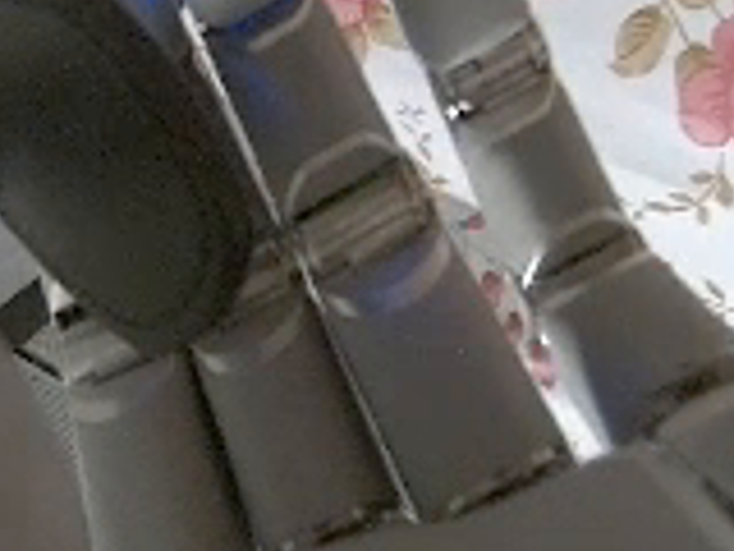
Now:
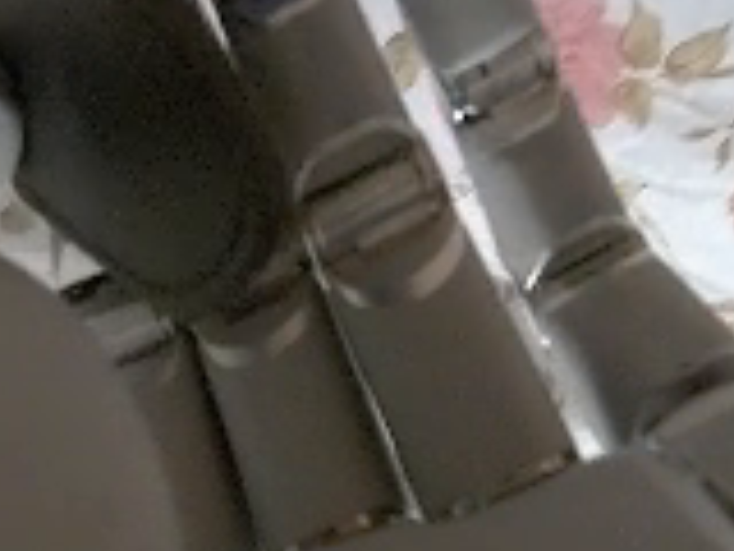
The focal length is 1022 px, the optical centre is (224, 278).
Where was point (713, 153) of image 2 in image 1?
out of view
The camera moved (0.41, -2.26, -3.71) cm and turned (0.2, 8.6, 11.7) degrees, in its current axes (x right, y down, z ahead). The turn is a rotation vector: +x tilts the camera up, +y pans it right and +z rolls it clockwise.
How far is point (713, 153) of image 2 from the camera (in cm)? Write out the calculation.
In image 1: out of view, so can't triangulate
Estimated depth ≈ 45.9 cm
